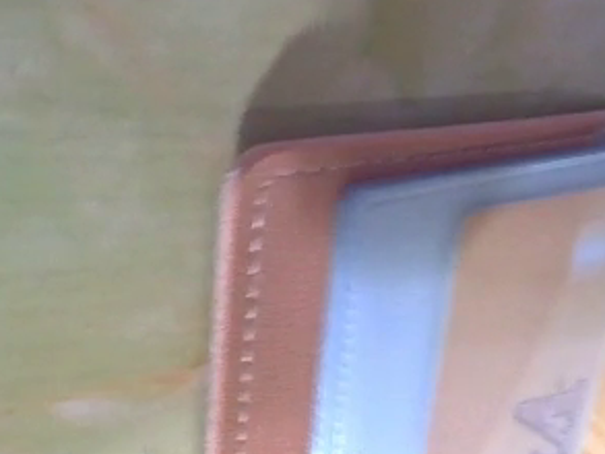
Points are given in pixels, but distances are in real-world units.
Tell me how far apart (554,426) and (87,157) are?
0.092 meters

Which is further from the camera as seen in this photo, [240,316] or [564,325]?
[564,325]

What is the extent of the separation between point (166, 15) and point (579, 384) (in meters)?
0.093

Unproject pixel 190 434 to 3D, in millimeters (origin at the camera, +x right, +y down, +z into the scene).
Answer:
(-14, 26, 104)

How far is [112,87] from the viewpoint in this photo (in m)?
0.081

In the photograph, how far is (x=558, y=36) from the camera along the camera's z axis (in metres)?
0.110

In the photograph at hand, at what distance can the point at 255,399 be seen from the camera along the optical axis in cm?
10.4

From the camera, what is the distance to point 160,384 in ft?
0.324

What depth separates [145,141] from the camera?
3.33 inches

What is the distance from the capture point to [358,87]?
0.096 metres

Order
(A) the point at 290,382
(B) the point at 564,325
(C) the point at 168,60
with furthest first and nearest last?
1. (B) the point at 564,325
2. (A) the point at 290,382
3. (C) the point at 168,60

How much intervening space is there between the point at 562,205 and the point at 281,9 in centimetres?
5.2

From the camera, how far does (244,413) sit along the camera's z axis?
0.342 ft

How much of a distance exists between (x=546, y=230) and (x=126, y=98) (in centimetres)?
6.2

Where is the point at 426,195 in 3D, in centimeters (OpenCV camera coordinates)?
(1.5, -0.4, 9.9)

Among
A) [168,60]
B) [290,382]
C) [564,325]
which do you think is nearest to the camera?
[168,60]

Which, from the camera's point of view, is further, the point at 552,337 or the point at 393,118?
the point at 552,337

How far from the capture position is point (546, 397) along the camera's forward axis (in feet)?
0.427

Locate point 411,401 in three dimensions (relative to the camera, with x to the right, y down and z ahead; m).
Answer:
(0.015, 0.024, 0.113)

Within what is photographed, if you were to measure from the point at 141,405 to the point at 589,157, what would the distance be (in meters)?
0.069

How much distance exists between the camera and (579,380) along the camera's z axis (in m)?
0.134

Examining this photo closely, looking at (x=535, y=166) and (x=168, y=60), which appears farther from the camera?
(x=535, y=166)
